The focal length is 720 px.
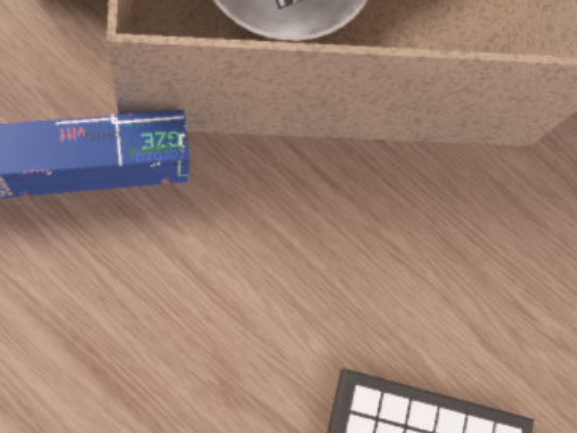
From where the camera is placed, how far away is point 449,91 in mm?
465

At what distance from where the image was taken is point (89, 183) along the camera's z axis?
1.563 ft

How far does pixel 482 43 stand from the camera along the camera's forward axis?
22.45 inches

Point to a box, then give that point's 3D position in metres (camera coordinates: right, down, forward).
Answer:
(38, 157), at (-0.158, -0.037, 0.445)

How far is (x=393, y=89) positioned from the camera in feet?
1.512

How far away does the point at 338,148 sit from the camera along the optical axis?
0.531 m
